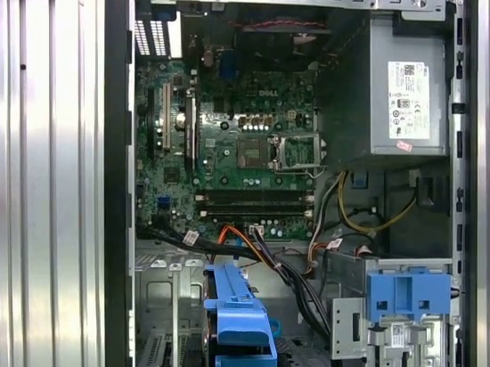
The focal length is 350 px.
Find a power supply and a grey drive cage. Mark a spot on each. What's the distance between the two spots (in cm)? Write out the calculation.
Power supply: at (409, 85), depth: about 35.2 cm
Grey drive cage: at (173, 307), depth: about 48.6 cm
Difference in the image plane: about 35.9 cm
Depth difference = 48.6 - 35.2 = 13.4 cm
Total distance = sqrt(difference in the image plane^2 + depth difference^2) = sqrt(35.9^2 + 13.4^2) = 38.3 cm
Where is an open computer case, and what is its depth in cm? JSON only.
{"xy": [119, 178], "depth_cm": 32.0}
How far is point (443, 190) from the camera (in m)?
0.353
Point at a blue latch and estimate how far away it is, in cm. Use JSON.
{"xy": [407, 294], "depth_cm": 34.5}
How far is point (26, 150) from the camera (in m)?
0.487
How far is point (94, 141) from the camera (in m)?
0.492
